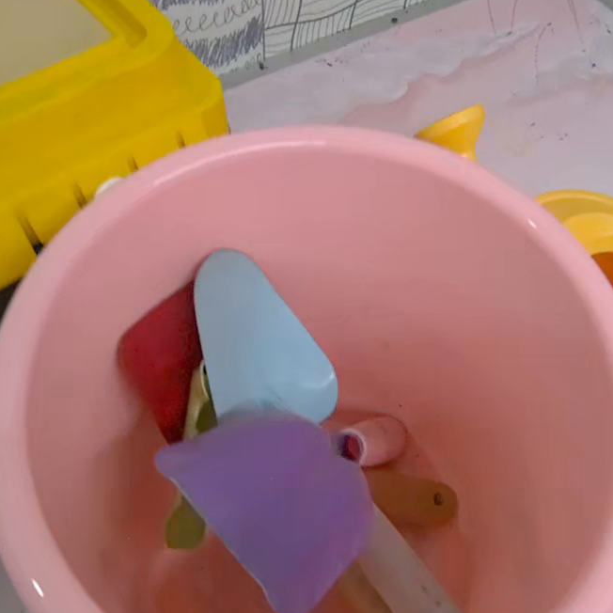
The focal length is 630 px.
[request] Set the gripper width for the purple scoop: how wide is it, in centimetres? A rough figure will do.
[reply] 7
